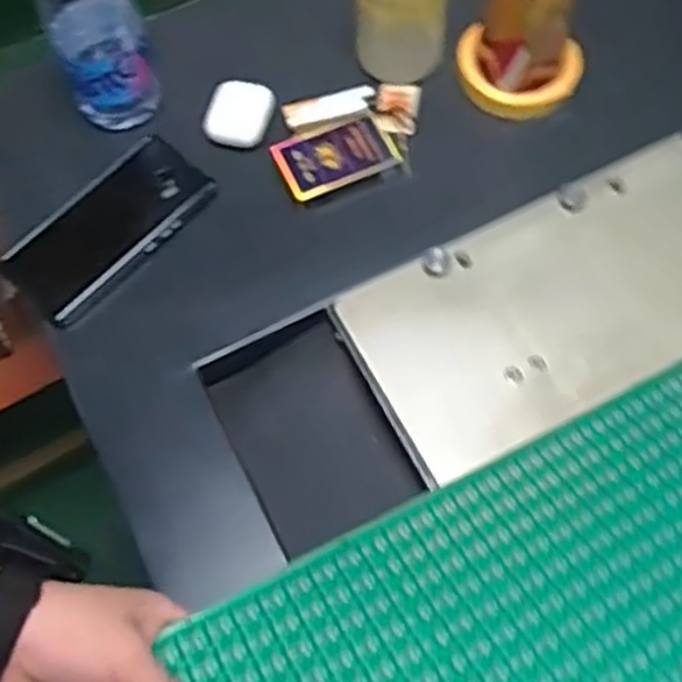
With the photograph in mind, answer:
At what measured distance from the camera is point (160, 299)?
27.27 inches

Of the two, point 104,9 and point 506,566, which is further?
point 104,9

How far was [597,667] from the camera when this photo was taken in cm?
47.2

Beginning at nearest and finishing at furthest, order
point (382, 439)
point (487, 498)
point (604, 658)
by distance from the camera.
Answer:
1. point (604, 658)
2. point (487, 498)
3. point (382, 439)

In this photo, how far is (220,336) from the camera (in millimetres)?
693

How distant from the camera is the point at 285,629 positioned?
501 millimetres

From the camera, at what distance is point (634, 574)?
1.668 feet

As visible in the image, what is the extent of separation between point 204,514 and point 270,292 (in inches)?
7.07

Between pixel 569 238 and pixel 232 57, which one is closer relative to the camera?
pixel 569 238

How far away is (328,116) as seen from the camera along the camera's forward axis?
0.742m

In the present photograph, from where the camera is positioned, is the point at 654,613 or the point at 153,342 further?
the point at 153,342

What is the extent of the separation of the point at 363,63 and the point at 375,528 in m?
0.404

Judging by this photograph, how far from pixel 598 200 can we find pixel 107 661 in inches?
18.58

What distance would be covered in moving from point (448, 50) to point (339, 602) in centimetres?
45.4

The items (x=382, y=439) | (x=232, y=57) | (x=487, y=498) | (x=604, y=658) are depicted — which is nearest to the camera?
(x=604, y=658)

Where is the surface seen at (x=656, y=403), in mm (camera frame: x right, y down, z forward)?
(209, 41, 588)

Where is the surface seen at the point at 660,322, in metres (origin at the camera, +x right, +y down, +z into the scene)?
(0.228, -0.013, 0.630)

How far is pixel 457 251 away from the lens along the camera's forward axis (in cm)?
67.4

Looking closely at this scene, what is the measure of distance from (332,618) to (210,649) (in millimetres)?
69

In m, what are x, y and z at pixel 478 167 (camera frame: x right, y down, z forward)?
(0.134, -0.170, 0.860)

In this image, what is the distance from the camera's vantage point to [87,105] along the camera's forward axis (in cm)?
73.3

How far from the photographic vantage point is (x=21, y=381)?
1.028 meters

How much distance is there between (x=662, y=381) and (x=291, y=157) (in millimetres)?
326
